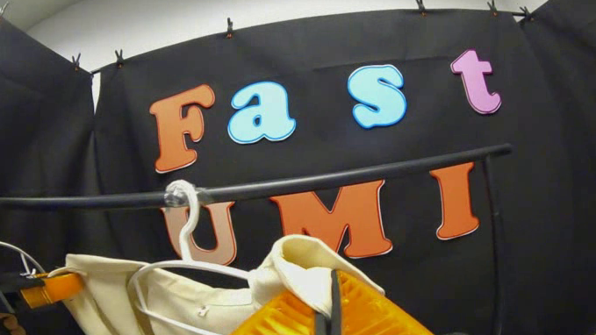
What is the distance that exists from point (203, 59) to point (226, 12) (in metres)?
0.439

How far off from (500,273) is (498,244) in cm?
5.8

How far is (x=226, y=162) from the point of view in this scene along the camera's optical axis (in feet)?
3.040

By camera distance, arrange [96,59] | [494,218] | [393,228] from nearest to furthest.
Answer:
[494,218]
[393,228]
[96,59]

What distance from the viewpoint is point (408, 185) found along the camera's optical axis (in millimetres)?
853

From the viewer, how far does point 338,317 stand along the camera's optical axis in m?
0.096

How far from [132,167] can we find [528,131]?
157.0 cm

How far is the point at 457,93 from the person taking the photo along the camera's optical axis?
85.9cm

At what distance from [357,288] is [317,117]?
0.841 meters

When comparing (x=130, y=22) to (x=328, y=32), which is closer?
(x=328, y=32)

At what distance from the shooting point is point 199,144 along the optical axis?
37.05 inches

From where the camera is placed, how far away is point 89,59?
1.124m

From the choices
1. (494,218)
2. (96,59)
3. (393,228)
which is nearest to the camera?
(494,218)

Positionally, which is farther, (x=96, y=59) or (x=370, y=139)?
(x=96, y=59)

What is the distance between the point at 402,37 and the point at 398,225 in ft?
2.622

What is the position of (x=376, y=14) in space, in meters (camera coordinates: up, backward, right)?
(0.714, -0.966, 0.313)

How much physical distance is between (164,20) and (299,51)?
2.773ft

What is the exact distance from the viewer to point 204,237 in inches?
35.01

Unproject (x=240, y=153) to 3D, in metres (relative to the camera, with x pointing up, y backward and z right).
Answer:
(0.053, -0.927, -0.192)

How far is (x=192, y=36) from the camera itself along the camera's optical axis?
3.776 feet

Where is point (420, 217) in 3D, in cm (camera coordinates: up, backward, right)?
(-18.9, -83.4, 38.8)

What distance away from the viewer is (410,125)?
2.854 feet

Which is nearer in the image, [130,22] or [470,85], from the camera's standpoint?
[470,85]
